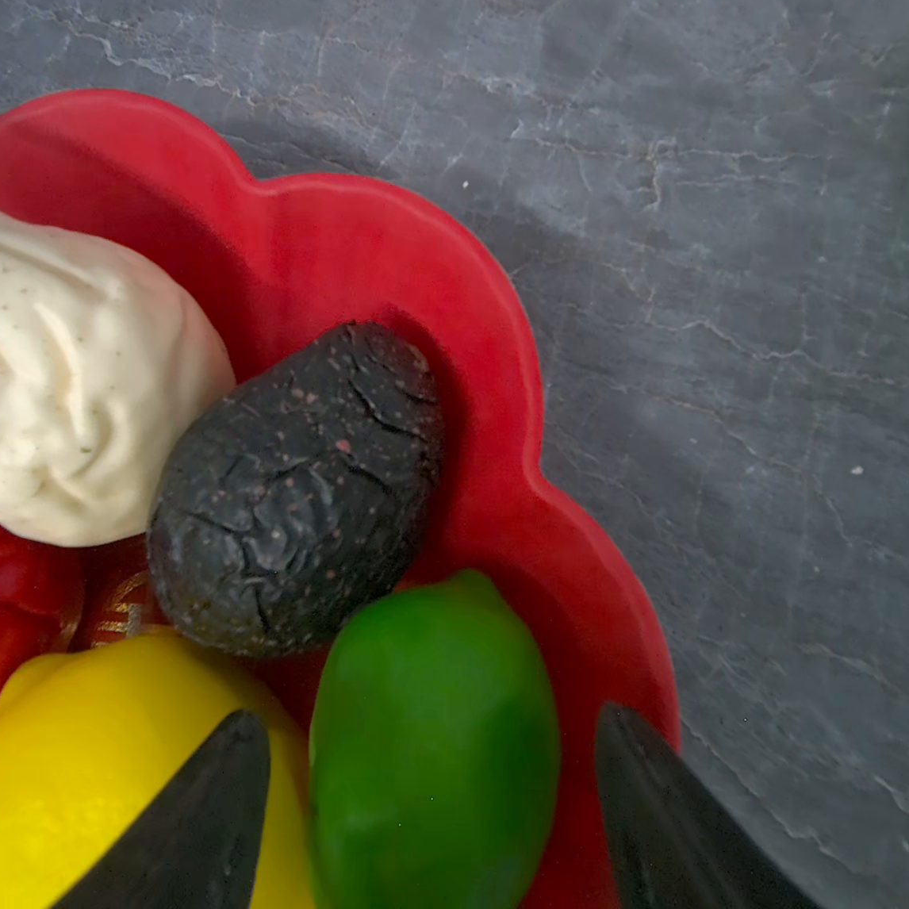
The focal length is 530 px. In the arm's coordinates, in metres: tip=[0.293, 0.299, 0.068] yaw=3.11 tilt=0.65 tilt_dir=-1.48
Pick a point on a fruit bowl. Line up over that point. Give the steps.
Fruit bowl: at (300, 252)
Where the gripper would land: (422, 733)
Gap right in the picture ≈ -0.030 m
Gap up in the picture ≈ 0.095 m
Picture right, in the arm's axes = (cos(yaw), sin(yaw)) = (cos(3.11), sin(3.11)) = (-1.000, 0.032)
Picture up, in the arm's axes = (-sin(yaw), cos(yaw)) = (-0.032, -1.000)
Move = gap right · picture right + gap up · picture up = -0.030 · (-1.000, 0.032) + 0.095 · (-0.032, -1.000) = (0.027, -0.096) m
Target = tip + move = (0.293, 0.299) + (0.027, -0.096) = (0.320, 0.203) m
Length of the move = √(0.027² + (-0.096)²) = 0.100 m
Lined up before the move (within 0.02 m)? 0.100 ≥ 0.02, so no
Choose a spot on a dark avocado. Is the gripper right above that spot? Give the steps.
Dark avocado: at (300, 481)
Where the gripper would land: (422, 733)
Gap right in the picture ≈ -0.023 m
Gap up in the picture ≈ 0.042 m
Picture right, in the arm's axes = (cos(yaw), sin(yaw)) = (cos(3.11), sin(3.11)) = (-1.000, 0.032)
Picture up, in the arm's axes = (-sin(yaw), cos(yaw)) = (-0.032, -1.000)
Move = gap right · picture right + gap up · picture up = -0.023 · (-1.000, 0.032) + 0.042 · (-0.032, -1.000) = (0.022, -0.043) m
Target = tip + move = (0.293, 0.299) + (0.022, -0.043) = (0.315, 0.256) m
Length of the move = √(0.022² + (-0.043)²) = 0.048 m
Lined up (within 0.02 m)? 0.048 ≥ 0.02, so no
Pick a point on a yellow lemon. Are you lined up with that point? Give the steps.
Yellow lemon: at (105, 719)
Where the gripper would land: (422, 733)
Gap right in the picture ≈ -0.060 m
Gap up in the picture ≈ 0.000 m
Picture right, in the arm's axes = (cos(yaw), sin(yaw)) = (cos(3.11), sin(3.11)) = (-1.000, 0.032)
Picture up, in the arm's axes = (-sin(yaw), cos(yaw)) = (-0.032, -1.000)
Move = gap right · picture right + gap up · picture up = -0.060 · (-1.000, 0.032) + 0.000 · (-0.032, -1.000) = (0.060, -0.002) m
Target = tip + move = (0.293, 0.299) + (0.060, -0.002) = (0.353, 0.297) m
Length of the move = √(0.060² + (-0.002)²) = 0.060 m
Lined up (within 0.02 m)? 0.060 ≥ 0.02, so no
